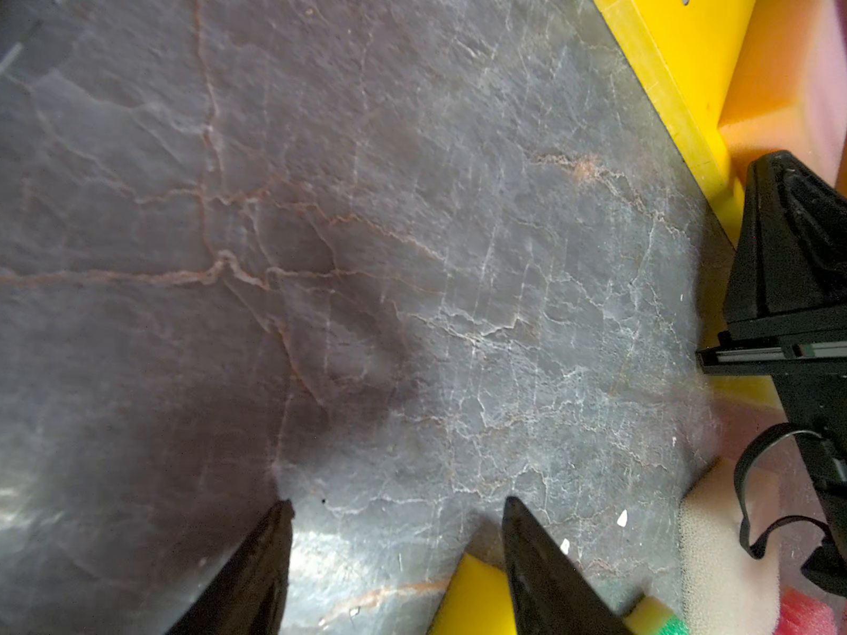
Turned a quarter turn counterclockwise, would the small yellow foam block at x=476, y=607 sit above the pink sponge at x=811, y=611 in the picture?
no

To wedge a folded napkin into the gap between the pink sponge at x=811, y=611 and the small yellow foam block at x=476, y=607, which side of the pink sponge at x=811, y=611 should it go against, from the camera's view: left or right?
left

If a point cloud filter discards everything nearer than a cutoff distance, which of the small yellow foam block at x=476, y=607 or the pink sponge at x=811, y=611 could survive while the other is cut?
the pink sponge

